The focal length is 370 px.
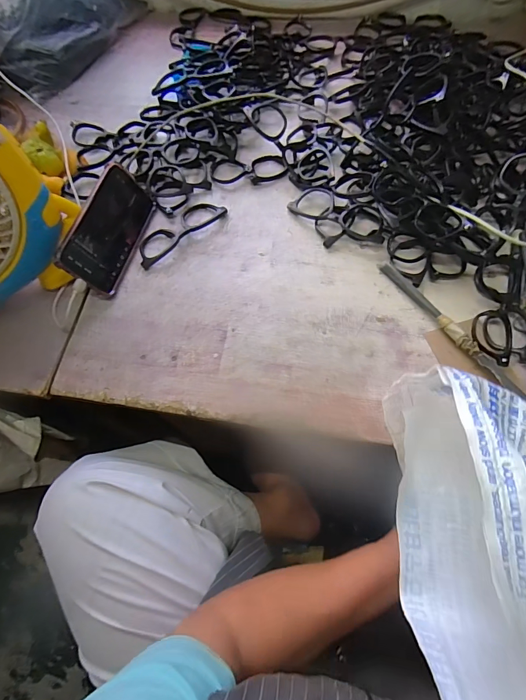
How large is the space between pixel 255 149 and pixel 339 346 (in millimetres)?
362

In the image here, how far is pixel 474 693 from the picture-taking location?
0.651ft

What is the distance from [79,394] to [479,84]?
677mm

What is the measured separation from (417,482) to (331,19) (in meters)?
0.88

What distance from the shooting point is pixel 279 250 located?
50.0 centimetres

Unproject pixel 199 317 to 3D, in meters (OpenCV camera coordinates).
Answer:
(-0.079, -0.040, 0.463)

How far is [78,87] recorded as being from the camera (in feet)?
2.25

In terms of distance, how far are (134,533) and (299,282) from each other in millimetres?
341

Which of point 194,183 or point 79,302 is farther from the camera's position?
point 194,183

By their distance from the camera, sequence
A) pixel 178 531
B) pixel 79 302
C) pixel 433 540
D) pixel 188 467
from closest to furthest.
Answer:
pixel 433 540 < pixel 178 531 < pixel 79 302 < pixel 188 467

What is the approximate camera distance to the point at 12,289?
1.503ft

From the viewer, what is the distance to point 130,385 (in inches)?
16.88

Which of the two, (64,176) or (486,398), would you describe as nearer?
(486,398)

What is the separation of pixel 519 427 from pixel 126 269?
0.46 m

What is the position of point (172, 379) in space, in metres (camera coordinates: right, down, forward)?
(-0.105, 0.034, 0.429)

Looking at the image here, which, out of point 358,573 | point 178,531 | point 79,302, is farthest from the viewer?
point 79,302

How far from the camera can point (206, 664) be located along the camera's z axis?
0.25 meters

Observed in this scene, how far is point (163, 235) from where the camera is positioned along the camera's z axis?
1.699 ft

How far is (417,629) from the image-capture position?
0.745ft

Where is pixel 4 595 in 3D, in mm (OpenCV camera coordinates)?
(-715, 680, 1027)

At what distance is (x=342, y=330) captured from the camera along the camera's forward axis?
17.67 inches

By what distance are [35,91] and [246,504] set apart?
30.94 inches

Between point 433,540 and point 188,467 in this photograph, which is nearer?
point 433,540
